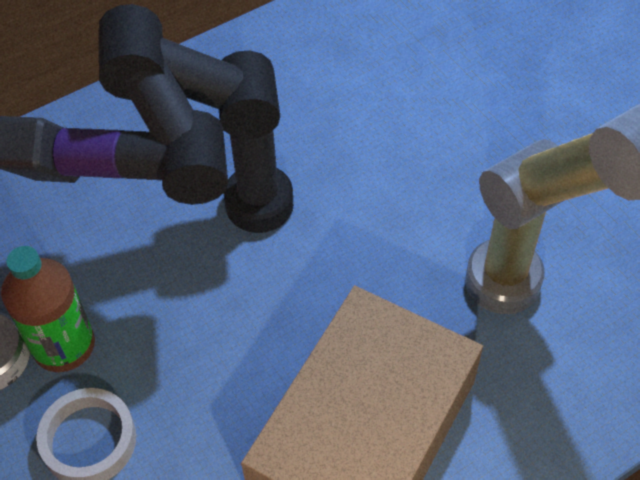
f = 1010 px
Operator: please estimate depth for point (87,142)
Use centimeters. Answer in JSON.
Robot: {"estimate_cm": 97}
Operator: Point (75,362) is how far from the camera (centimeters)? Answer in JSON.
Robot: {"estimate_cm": 108}
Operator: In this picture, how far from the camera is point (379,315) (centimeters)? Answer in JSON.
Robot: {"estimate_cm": 102}
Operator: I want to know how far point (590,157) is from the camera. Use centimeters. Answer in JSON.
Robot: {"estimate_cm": 83}
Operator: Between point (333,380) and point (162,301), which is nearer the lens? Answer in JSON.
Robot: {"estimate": "point (333,380)"}
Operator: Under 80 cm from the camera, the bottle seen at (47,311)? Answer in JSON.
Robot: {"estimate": false}
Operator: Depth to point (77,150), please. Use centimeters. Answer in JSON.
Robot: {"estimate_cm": 97}
